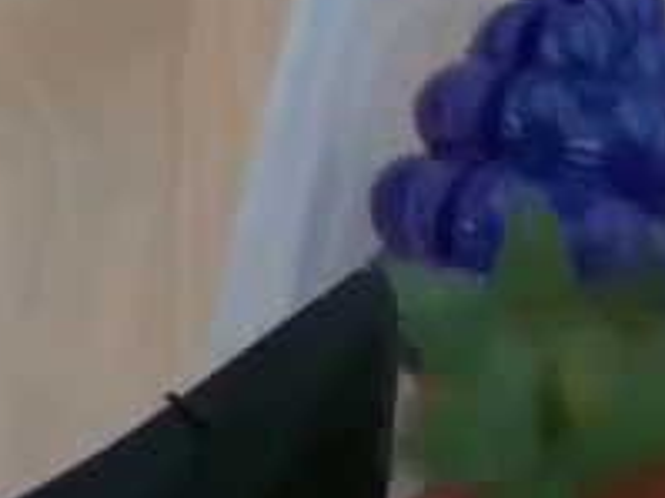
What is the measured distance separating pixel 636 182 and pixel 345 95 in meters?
0.039

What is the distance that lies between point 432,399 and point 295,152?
0.041 metres

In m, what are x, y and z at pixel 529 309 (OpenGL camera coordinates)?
(0.021, -0.006, -0.115)

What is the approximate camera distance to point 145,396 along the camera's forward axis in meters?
0.182

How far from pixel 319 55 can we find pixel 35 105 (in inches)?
3.32

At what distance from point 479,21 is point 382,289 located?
61 millimetres

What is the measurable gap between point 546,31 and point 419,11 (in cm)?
2.0

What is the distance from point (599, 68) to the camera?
13.6cm

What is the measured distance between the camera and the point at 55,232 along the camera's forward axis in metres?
0.196

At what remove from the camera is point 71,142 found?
203 millimetres

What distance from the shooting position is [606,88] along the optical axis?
13.5 cm

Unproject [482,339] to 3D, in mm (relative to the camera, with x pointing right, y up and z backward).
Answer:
(16, -9, -112)

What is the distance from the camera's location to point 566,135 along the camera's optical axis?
132 mm

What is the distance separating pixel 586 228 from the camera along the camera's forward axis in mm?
126

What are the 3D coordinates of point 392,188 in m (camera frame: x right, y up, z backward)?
(0.008, 0.008, -0.141)

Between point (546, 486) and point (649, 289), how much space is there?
1.03 inches

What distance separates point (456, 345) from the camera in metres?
0.111

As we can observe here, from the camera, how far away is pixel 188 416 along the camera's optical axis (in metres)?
0.077
